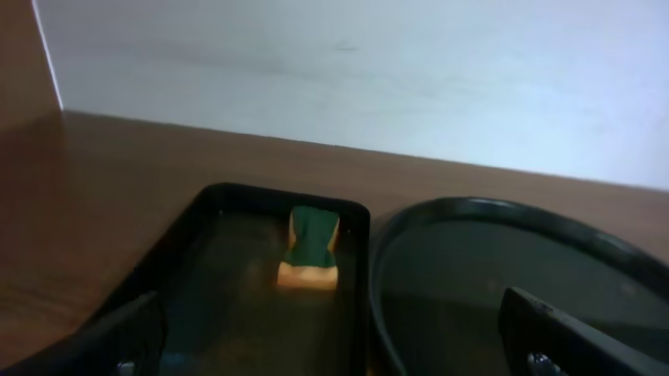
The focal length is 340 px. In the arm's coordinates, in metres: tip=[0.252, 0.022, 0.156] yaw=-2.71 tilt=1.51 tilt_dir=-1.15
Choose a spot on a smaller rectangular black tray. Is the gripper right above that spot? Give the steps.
Smaller rectangular black tray: pixel (252, 328)
Going straight down, the gripper lands: below the image
Error right in the image ≈ -0.049 m
Error up in the image ≈ 0.116 m
Image right, in the arm's axes = (cos(yaw), sin(yaw)) = (cos(-2.71), sin(-2.71)) = (-0.908, -0.418)
Image up, in the arm's axes = (-sin(yaw), cos(yaw)) = (0.418, -0.908)
Move = error right * image right + error up * image up = -0.049 * (-0.908, -0.418) + 0.116 * (0.418, -0.908) = (0.093, -0.085) m
New position = tip + move = (0.252, 0.022) + (0.093, -0.085) = (0.345, -0.063) m
Length of the move = sqrt(0.093^2 + (-0.085)^2) = 0.126 m
Lined up (within 0.02 m)? 0.126 >= 0.02, so no
